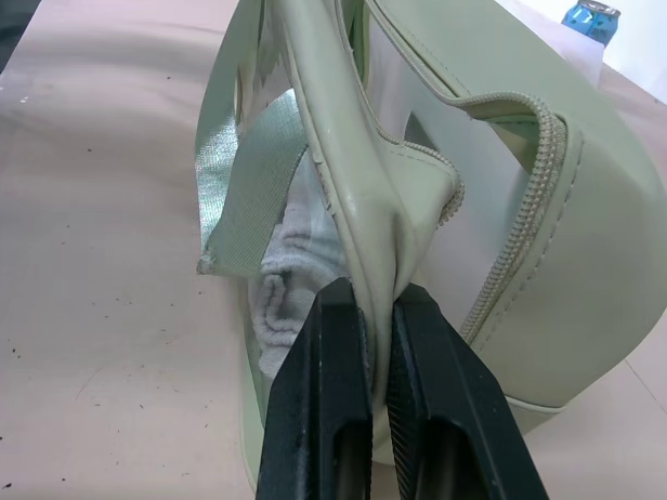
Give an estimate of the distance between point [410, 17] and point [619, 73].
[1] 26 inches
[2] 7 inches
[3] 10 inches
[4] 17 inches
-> 1
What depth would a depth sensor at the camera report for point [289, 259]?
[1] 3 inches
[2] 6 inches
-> 2
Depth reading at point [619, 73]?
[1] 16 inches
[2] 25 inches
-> 2
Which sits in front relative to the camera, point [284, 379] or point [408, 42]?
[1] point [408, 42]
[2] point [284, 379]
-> 2
